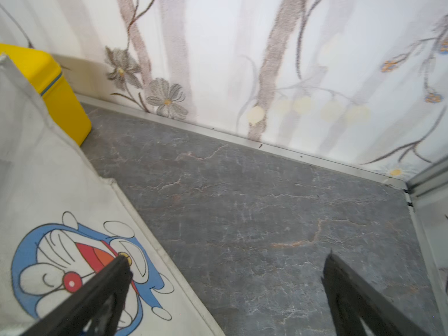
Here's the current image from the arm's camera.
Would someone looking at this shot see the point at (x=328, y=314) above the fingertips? No.
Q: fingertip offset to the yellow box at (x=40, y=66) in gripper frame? 26.7 cm to the left, 7.2 cm up and 24.3 cm forward to reach the yellow box.
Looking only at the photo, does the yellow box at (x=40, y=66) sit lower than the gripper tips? No.
